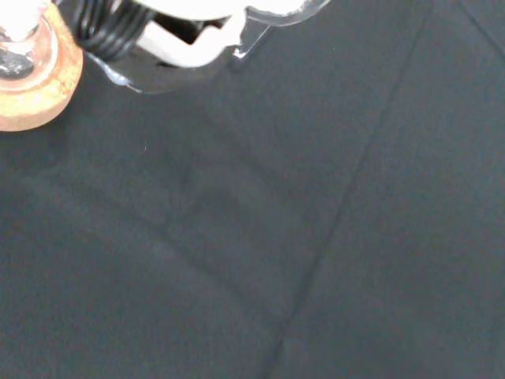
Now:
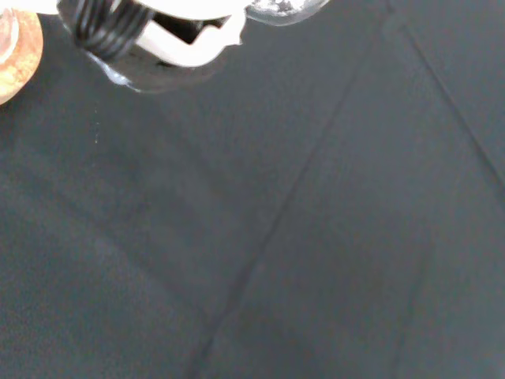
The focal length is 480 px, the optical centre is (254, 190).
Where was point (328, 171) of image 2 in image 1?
[390, 159]
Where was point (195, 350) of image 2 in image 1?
[265, 353]
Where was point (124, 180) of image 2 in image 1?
[176, 184]
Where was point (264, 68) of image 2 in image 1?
[309, 60]
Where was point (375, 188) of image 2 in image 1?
[446, 173]
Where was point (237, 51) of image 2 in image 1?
[278, 46]
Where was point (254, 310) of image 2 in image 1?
[324, 310]
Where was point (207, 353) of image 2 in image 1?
[278, 356]
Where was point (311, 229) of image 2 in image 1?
[377, 221]
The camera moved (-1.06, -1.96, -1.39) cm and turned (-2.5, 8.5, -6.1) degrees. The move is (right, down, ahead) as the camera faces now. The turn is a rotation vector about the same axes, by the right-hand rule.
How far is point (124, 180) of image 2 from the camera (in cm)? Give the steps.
Same point in image 1: (176, 184)
Lens distortion: small
Corrected for the turn = (176, 184) rotated by (2.5, -8.5, 6.1) degrees = (103, 150)
Parallax in y = 150 - 180 = -30 px
Pixels from centre = 150 - 190 = -40 px
Depth = (focal length * move down - pixels from centre * move ahead) / parallax = (480 * (-1.96) - (-40) * (-1.39)) / (-30) = (-940.8 - 55.6) / (-30) = -996.4 / (-30) = 33.2 cm
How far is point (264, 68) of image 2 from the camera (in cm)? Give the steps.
Same point in image 1: (309, 60)
Lens distortion: small
Corrected for the turn = (309, 60) rotated by (2.5, -8.5, 6.1) degrees = (253, 41)
Parallax in y = 41 - 68 = -27 px
Pixels from centre = 41 - 190 = -149 px
Depth = (focal length * move down - pixels from centre * move ahead) / parallax = (480 * (-1.96) - (-149) * (-1.39)) / (-27) = (-940.8 - 207.11) / (-27) = -1147.91 / (-27) = 42.5 cm
